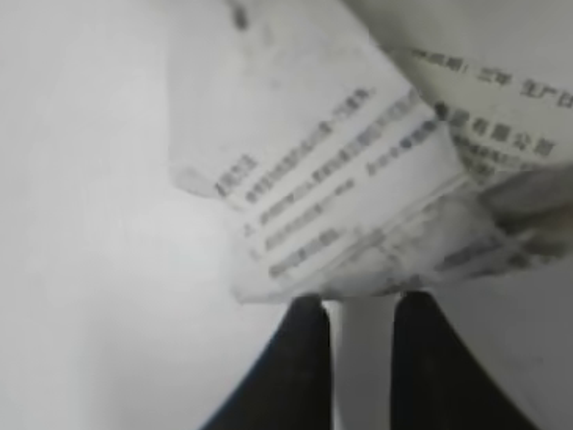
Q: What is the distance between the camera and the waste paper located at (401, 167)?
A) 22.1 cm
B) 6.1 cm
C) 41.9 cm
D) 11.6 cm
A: D) 11.6 cm
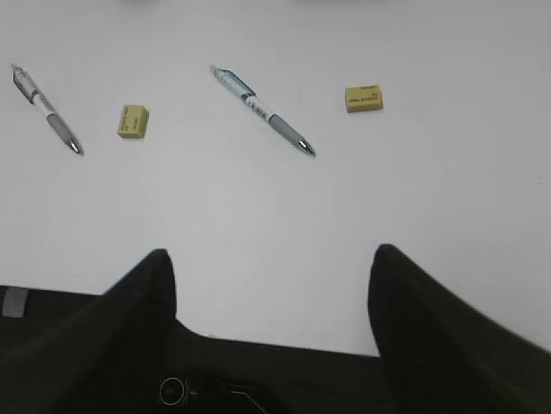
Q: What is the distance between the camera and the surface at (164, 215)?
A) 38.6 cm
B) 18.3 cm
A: A) 38.6 cm
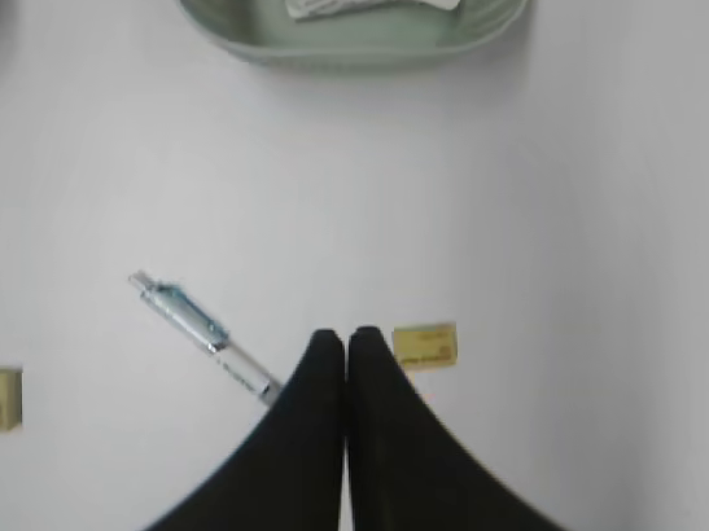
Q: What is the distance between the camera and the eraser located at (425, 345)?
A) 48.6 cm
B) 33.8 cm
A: B) 33.8 cm
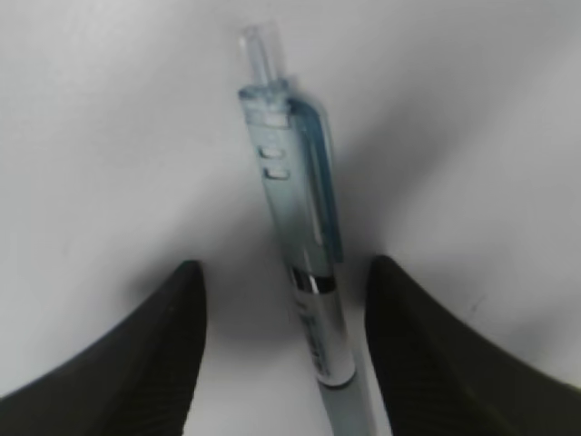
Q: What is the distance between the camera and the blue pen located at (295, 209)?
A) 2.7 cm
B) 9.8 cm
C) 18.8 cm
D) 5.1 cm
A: B) 9.8 cm
